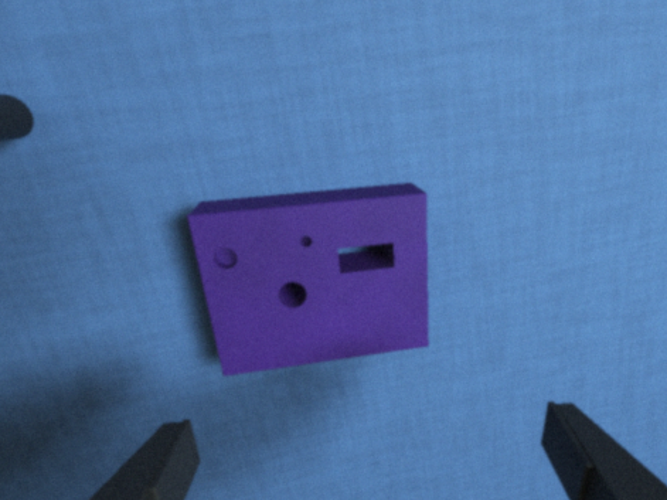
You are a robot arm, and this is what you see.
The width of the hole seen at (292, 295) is 0.012 m.
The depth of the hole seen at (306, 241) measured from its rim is 0.005 m.
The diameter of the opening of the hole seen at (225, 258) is 0.009 m.
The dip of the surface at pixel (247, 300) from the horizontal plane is 0°.
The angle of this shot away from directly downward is 19°.
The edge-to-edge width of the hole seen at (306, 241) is 0.005 m.
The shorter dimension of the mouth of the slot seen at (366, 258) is 0.011 m.
